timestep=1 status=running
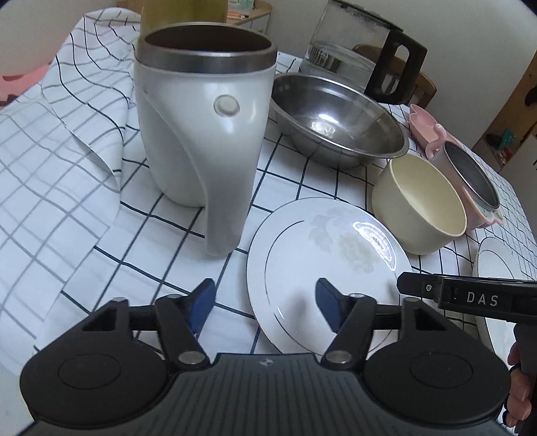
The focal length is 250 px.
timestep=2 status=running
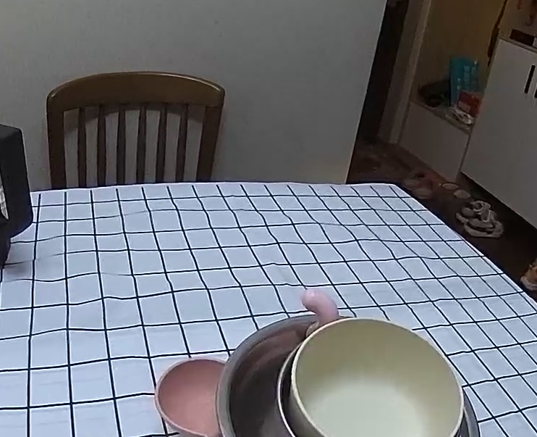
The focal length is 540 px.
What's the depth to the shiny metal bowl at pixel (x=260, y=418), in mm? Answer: 327 mm
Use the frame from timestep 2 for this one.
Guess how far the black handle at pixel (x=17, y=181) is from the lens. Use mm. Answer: 504 mm
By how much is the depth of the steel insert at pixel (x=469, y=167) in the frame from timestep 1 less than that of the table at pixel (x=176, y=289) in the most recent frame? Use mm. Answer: 290 mm
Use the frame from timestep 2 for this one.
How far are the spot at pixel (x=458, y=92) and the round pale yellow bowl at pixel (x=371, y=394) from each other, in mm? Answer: 2953 mm
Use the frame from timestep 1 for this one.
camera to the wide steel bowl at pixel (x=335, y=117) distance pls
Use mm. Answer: 325 mm
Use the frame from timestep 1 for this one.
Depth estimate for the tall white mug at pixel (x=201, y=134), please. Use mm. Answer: 109 mm
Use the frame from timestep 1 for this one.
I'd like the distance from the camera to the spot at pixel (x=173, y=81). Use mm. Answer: 103 mm
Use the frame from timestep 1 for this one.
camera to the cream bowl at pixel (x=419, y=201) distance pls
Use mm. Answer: 271 mm
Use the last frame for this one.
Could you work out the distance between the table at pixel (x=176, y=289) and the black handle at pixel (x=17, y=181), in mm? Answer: 207 mm
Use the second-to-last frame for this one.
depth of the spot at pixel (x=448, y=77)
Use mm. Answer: 806 mm
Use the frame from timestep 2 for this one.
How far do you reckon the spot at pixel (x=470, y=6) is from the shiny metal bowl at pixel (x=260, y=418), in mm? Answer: 3321 mm
